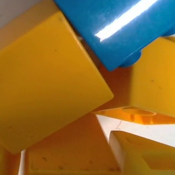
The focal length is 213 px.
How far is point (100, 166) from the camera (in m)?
0.069
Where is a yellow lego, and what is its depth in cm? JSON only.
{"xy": [71, 147], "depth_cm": 7.3}
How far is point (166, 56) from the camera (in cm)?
7.8
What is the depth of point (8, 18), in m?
0.081
